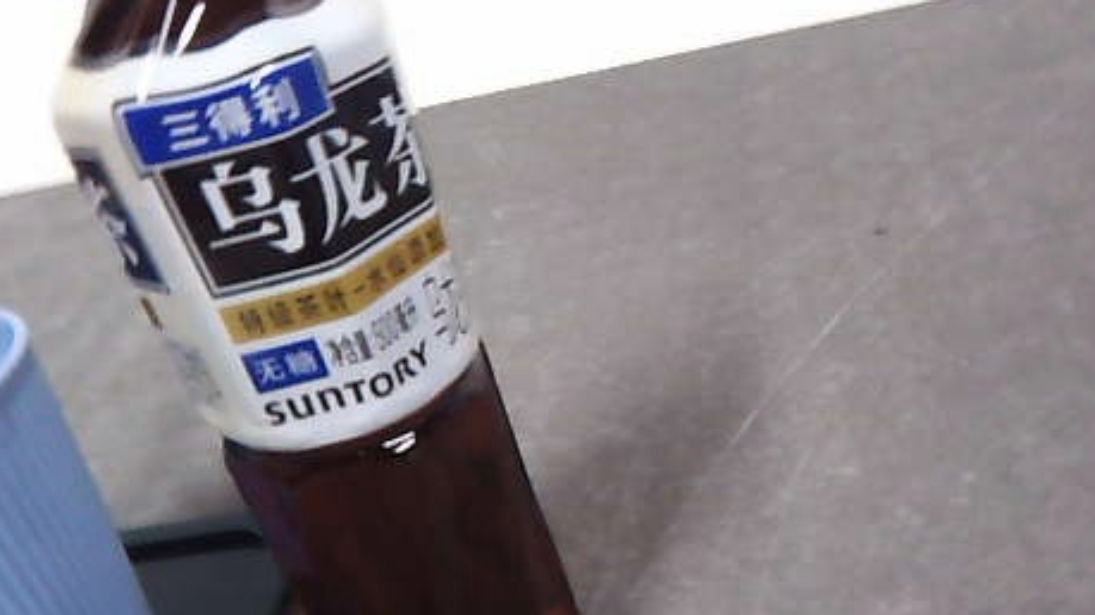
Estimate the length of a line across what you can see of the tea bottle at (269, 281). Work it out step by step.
True span ≈ 5.6 cm
Edges: (161, 335), (435, 201)
Apparent span = √((435 − 161)² + (335 − 201)²) = 305 px
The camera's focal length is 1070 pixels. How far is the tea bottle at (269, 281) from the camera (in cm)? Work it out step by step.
Depth = focal length × true span / apparent span = 1070 × 5.6 / 305 = 19.6 cm
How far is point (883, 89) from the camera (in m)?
0.557
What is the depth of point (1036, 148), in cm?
46.4
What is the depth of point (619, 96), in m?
0.642
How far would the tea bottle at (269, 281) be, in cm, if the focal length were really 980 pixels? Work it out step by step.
Depth = focal length × true span / apparent span = 980 × 5.6 / 305 = 18.0 cm
